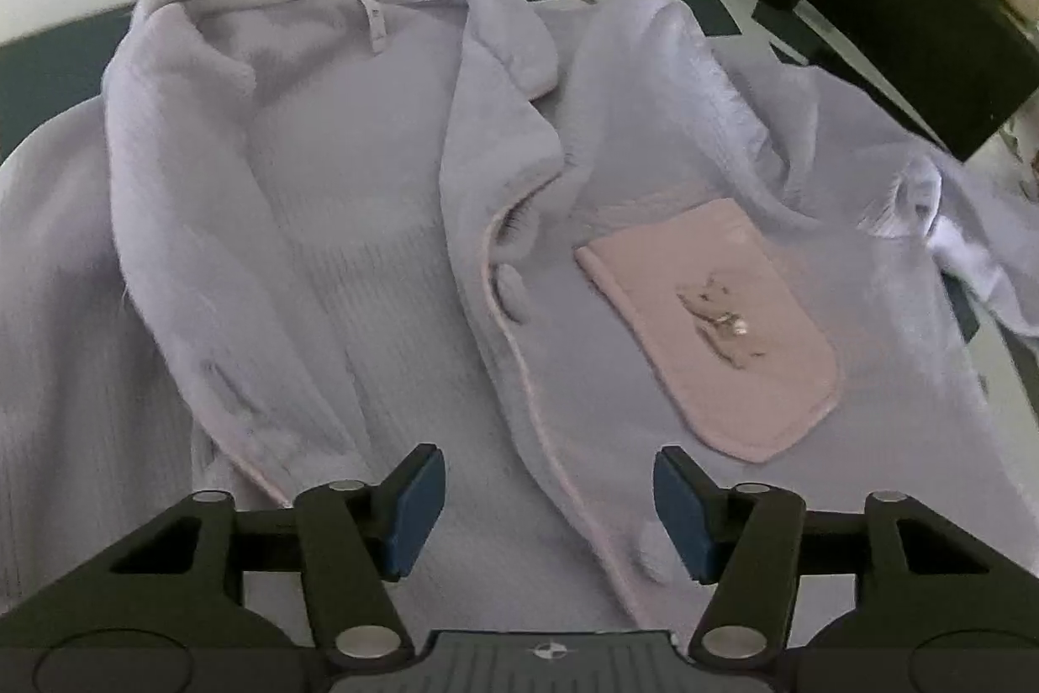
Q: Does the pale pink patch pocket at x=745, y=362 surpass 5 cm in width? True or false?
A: true
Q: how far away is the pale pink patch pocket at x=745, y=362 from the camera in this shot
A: 25.2 cm from the camera.
